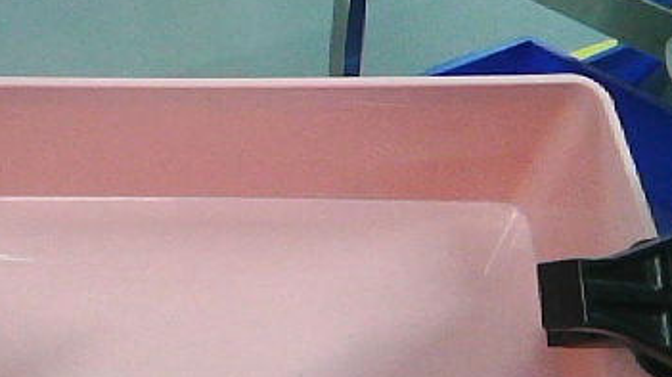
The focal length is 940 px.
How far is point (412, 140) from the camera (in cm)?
42.7
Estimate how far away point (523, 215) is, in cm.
46.5
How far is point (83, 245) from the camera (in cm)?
46.2
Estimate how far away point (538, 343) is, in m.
0.429
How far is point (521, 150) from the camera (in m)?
0.435
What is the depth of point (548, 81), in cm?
40.1
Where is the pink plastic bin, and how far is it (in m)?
(115, 291), 0.448 m
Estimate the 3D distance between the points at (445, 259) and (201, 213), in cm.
12.0
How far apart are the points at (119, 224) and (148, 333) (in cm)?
5.8
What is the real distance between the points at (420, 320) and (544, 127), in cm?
10.6
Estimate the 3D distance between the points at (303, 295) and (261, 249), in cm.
3.0
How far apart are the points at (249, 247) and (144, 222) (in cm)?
5.4
